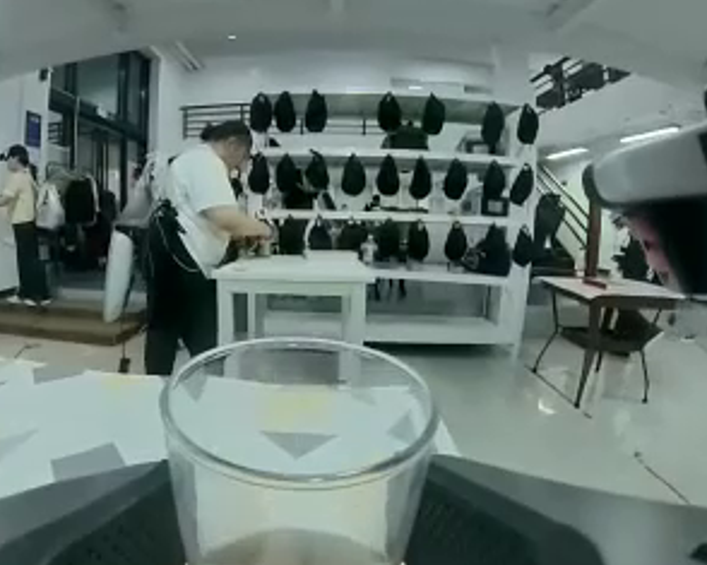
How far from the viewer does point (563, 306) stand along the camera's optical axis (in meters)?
4.055

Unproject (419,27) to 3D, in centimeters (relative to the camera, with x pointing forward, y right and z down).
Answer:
(278.2, 63.4, -217.8)

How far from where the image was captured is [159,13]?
8.197ft

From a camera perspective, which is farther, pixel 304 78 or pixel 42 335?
pixel 304 78

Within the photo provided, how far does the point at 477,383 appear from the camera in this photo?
2272 mm

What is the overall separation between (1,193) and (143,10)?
2195mm

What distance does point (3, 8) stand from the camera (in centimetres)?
172.3

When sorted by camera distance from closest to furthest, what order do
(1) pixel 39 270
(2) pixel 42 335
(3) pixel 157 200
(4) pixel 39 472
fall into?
(4) pixel 39 472 < (3) pixel 157 200 < (2) pixel 42 335 < (1) pixel 39 270

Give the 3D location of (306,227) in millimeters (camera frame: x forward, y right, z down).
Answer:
(2417, -311, -377)

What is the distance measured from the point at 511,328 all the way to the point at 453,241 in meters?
0.889

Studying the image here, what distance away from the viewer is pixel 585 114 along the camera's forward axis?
5.758 metres

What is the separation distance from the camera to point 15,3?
5.673 ft

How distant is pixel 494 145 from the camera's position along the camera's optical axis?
2.666 meters

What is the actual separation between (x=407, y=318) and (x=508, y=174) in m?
1.358

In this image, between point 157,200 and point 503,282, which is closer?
point 157,200

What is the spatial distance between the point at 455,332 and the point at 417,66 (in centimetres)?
708.8

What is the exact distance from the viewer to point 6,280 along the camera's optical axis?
2698mm

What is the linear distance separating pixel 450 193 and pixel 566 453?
66.78 inches

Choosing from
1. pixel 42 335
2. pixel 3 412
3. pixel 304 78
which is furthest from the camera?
pixel 304 78

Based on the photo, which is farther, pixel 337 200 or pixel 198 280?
pixel 337 200

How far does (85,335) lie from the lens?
2334 millimetres

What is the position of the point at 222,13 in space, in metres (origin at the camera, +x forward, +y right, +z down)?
(2.588, -1.052, -2.368)

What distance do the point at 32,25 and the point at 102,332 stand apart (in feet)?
9.796
